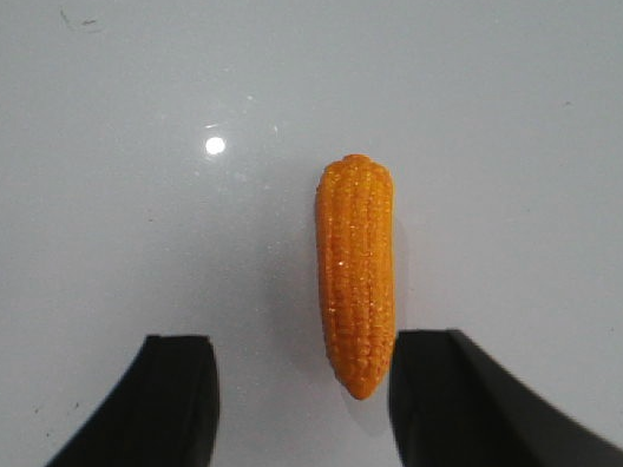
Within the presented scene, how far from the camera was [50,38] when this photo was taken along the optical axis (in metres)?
0.432

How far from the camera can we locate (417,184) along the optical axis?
1.235ft

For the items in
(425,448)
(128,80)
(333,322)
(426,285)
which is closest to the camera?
(425,448)

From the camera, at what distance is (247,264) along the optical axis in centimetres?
36.1

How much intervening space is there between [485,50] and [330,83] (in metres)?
0.111

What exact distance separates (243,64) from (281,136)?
67mm

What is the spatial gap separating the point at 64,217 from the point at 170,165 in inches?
3.01

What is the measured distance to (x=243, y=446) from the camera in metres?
0.324

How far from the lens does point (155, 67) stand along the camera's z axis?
1.373 ft

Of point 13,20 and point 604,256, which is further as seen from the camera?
point 13,20

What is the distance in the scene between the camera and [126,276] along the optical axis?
14.22 inches

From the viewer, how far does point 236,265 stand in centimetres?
36.1

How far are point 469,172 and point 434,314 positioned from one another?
0.097 metres

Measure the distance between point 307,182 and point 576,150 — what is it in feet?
0.570

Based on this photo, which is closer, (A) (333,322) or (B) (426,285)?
(A) (333,322)

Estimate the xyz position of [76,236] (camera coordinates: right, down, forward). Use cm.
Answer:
(-15.2, 0.2, 37.2)

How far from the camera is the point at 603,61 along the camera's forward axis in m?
0.405

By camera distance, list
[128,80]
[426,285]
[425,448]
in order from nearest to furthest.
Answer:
[425,448] < [426,285] < [128,80]

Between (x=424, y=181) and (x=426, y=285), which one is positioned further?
(x=424, y=181)

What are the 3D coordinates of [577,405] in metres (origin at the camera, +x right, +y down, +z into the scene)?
(0.144, 0.093, 0.326)

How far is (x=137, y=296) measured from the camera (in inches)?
14.02

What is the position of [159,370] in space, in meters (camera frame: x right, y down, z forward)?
(-0.025, 0.022, 0.095)

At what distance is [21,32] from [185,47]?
130 mm
